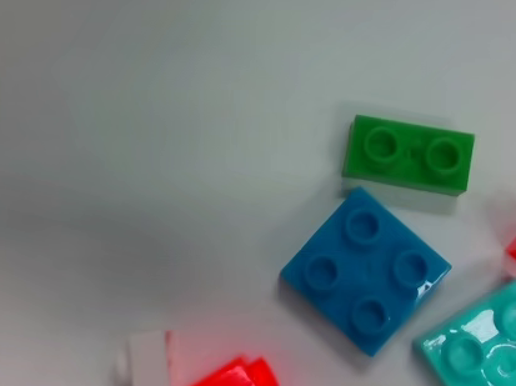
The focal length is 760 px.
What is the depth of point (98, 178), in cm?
21.1
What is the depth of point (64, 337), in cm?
20.5
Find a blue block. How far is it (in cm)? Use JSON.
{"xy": [364, 269], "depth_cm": 19.3}
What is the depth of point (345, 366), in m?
0.198
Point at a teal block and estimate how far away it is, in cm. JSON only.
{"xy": [502, 359], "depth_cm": 18.6}
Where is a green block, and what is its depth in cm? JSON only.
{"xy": [394, 153], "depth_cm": 19.6}
